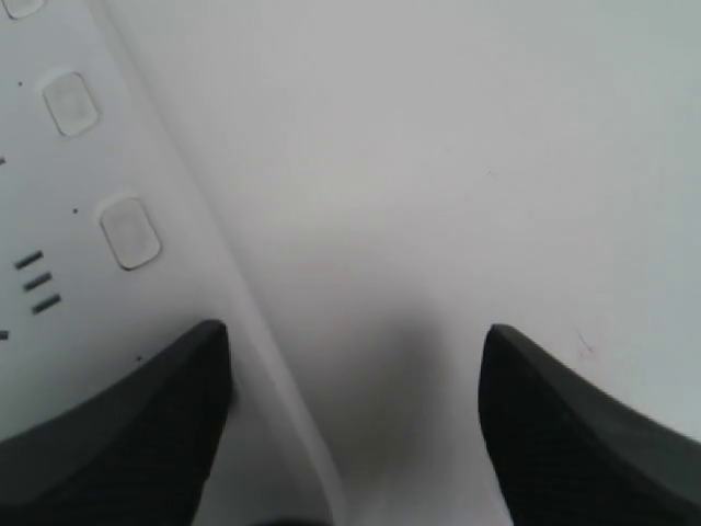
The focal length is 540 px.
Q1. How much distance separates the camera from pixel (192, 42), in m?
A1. 0.162 m

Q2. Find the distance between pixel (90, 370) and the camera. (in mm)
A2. 124 mm

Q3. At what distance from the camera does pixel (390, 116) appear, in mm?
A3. 153 mm

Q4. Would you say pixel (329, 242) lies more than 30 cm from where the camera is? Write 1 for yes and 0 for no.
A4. 0

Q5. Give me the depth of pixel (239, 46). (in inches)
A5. 6.3 in

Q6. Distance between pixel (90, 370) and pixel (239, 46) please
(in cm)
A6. 9.8 cm

